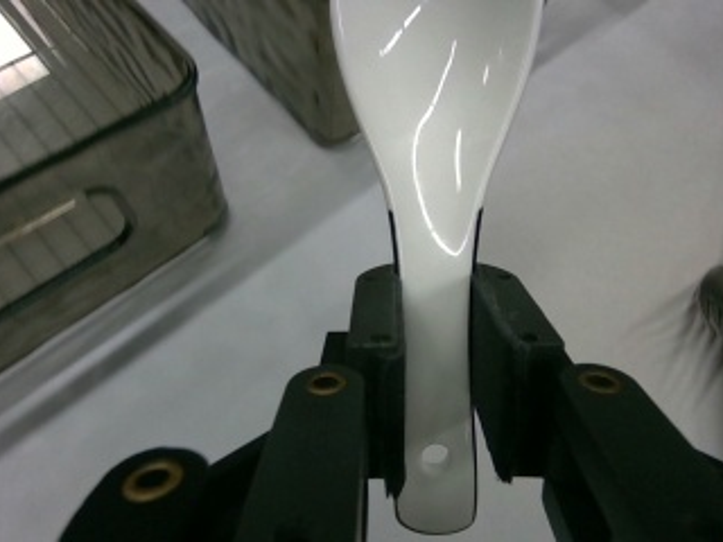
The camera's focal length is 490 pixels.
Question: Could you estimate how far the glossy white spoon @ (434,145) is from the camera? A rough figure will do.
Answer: Around 9 cm.

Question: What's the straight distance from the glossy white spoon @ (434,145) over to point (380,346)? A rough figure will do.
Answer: Around 4 cm.

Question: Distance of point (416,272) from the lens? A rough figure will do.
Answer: Around 9 cm.

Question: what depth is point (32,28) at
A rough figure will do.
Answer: Around 22 cm.

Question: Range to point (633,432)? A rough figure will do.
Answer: Around 6 cm.

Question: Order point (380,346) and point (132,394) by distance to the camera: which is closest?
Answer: Point (380,346).

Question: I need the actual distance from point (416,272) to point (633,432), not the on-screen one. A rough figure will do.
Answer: Around 4 cm.

